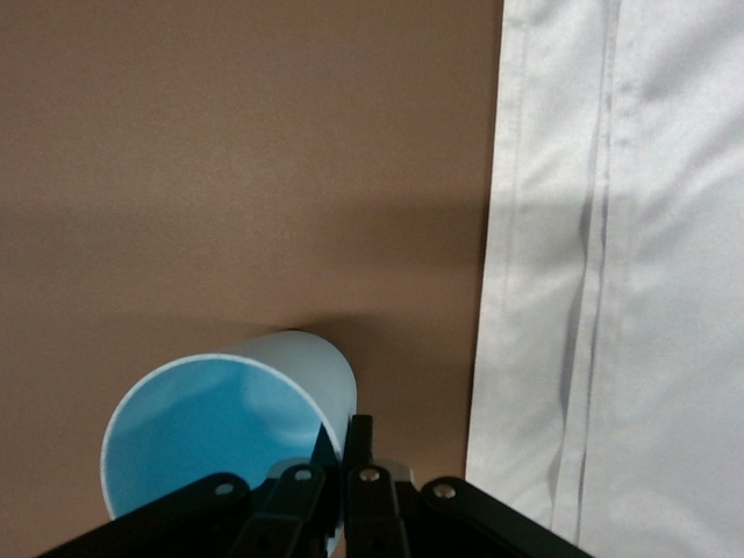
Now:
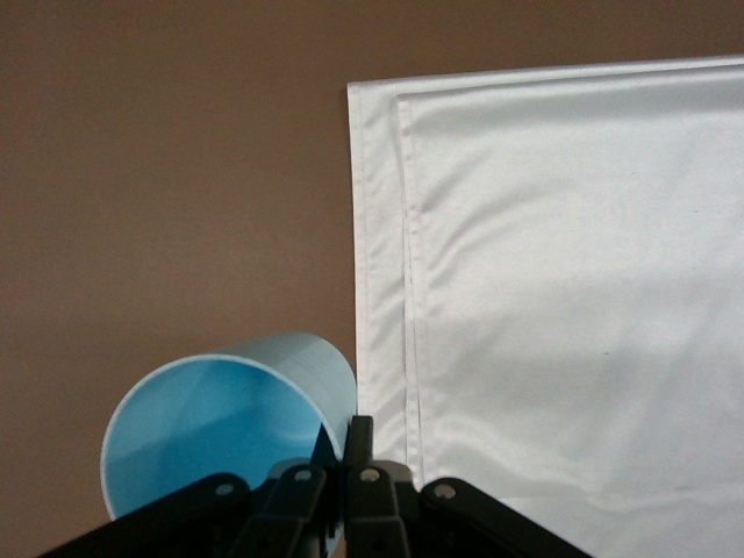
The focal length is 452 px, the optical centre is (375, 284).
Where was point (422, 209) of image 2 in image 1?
[646, 94]
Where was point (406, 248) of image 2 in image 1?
[600, 174]
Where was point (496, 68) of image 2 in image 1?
out of view
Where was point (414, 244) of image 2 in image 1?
[619, 168]
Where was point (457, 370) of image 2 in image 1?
[662, 412]
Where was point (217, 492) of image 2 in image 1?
on the gripper
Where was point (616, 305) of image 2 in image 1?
out of view
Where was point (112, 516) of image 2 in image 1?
on the gripper
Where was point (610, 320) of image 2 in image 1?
out of view
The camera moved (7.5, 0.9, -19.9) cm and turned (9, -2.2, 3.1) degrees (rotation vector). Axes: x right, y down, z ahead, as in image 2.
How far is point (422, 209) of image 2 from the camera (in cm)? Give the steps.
In image 1: (646, 94)
Lens distortion: small
Without the rotation = (646, 94) rotated by (-9, 2.2, -3.1) degrees = (646, 156)
Parallax in x = 646 − 422 = 224 px
Pixels from centre = 646 − 375 = 271 px
Depth = (focal length × move right − pixels from centre × move ahead) ÷ parallax = (452 × 7.5 − 271 × (-19.9)) ÷ 224 = (3390 − (-5392.9)) ÷ 224 = 8782.9 ÷ 224 = 39.2 cm
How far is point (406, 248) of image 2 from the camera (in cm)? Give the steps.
In image 1: (600, 174)
Lens distortion: small
Without the rotation = (600, 174) rotated by (-9, 2.2, -3.1) degrees = (611, 233)
Parallax in x = 611 − 406 = 205 px
Pixels from centre = 611 − 375 = 236 px
Depth = (focal length × move right − pixels from centre × move ahead) ÷ parallax = (452 × 7.5 − 236 × (-19.9)) ÷ 205 = (3390 − (-4696.4)) ÷ 205 = 8086.4 ÷ 205 = 39.4 cm
